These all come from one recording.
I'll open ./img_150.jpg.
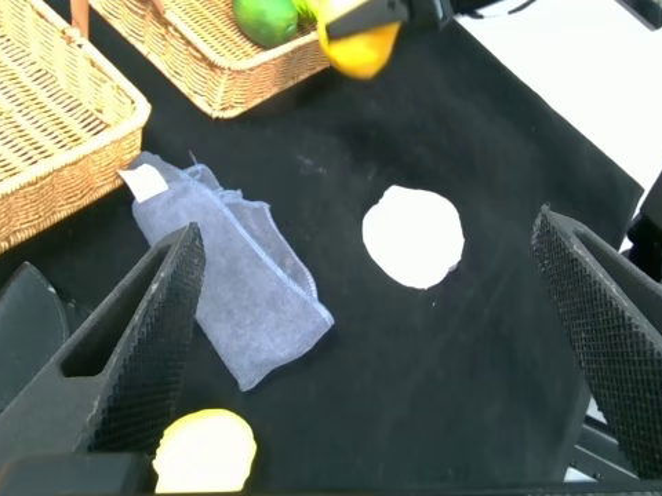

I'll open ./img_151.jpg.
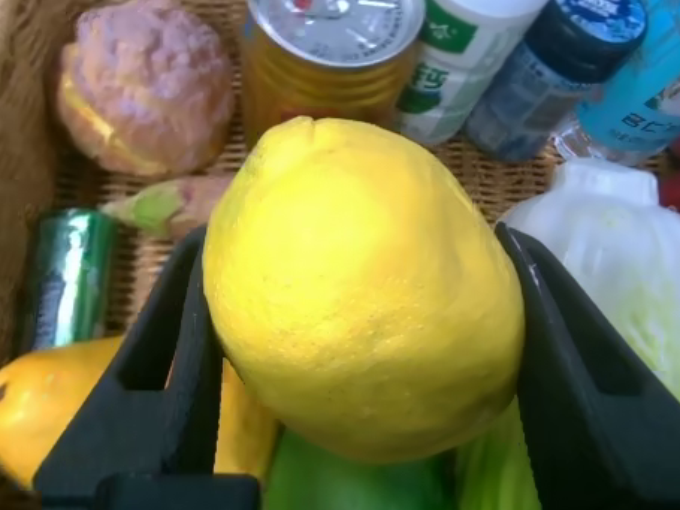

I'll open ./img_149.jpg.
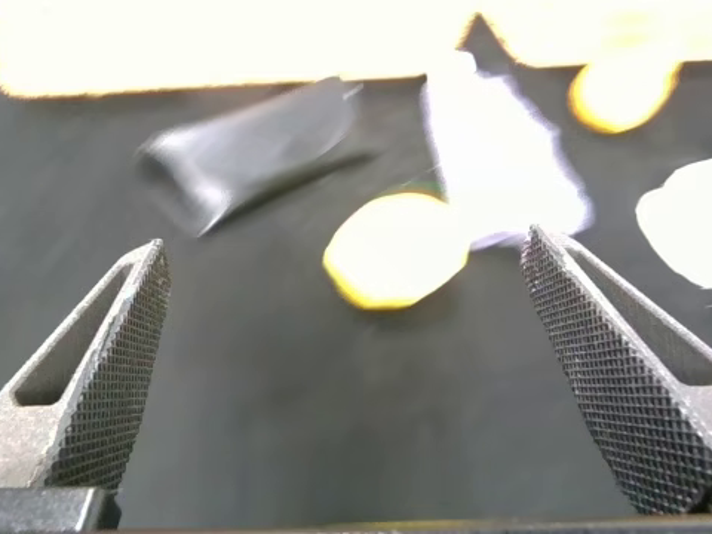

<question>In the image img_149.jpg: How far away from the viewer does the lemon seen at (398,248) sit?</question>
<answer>It's about 28 cm away.</answer>
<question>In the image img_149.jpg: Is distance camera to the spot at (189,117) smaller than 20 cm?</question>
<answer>no</answer>
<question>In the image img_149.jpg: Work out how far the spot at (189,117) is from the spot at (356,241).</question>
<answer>roughly 18 cm</answer>
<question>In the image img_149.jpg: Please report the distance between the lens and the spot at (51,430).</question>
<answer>7 cm or so.</answer>
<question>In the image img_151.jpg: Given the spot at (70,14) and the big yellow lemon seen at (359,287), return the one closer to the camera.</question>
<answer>It's the big yellow lemon seen at (359,287).</answer>
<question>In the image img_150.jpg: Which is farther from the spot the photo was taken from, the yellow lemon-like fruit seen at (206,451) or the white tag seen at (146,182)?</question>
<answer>Probably the white tag.</answer>
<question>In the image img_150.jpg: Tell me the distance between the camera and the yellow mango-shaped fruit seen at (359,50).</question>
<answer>Looks like 36 cm.</answer>
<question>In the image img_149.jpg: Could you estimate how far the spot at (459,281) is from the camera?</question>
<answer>Around 34 cm.</answer>
